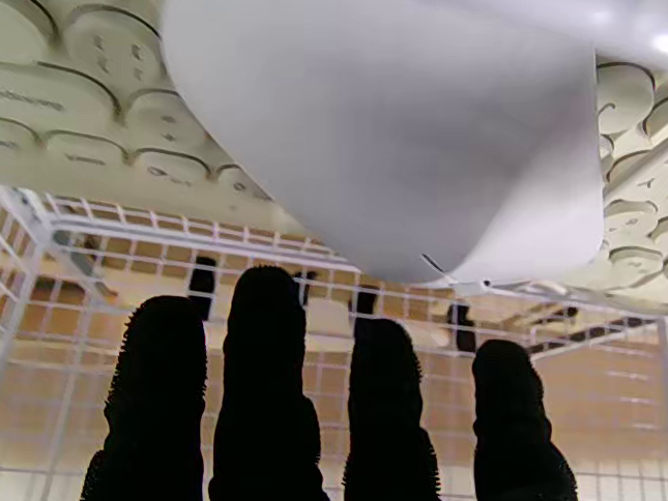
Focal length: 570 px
[request] depth of pixel (x=637, y=492)
(in millimetres) Tell me briefly.
[reply] Somewhere near 451 millimeters.
[request] depth of pixel (x=66, y=356)
(in millimetres) Tell me briefly.
[reply] Somewhere near 449 millimeters.
[request] depth of pixel (x=563, y=401)
(in millimetres) Tell me briefly.
[reply] Somewhere near 466 millimeters.
